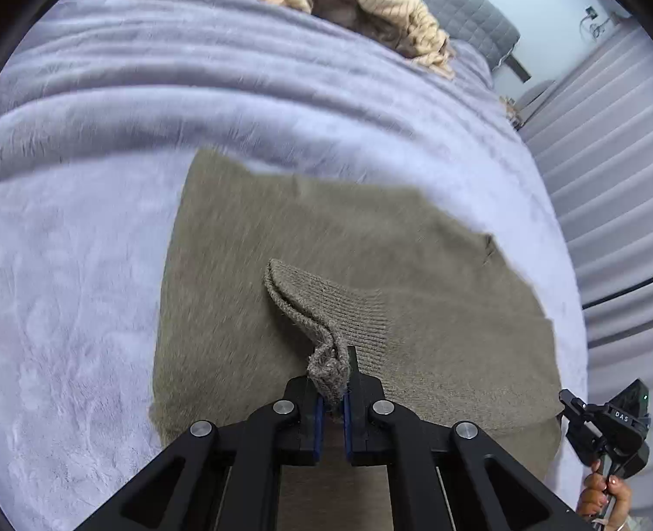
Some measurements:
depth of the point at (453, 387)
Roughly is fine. The camera is 17 cm from the point at (453, 387).
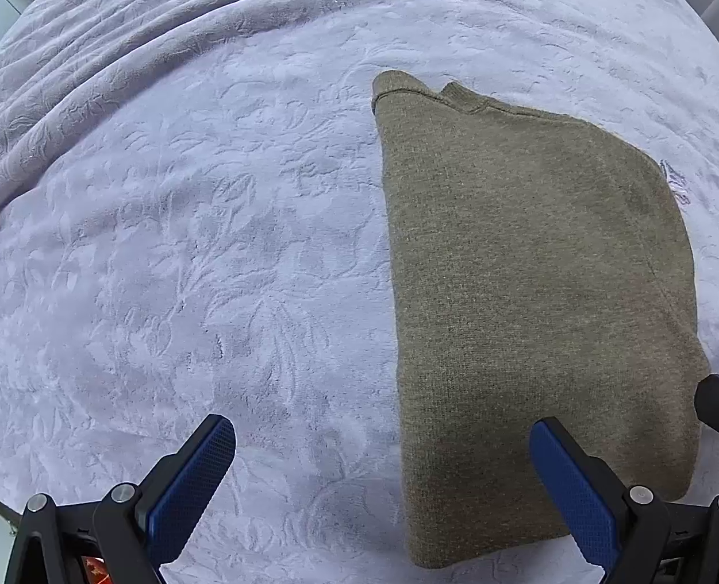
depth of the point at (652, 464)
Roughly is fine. The camera is 15 cm from the point at (652, 464).
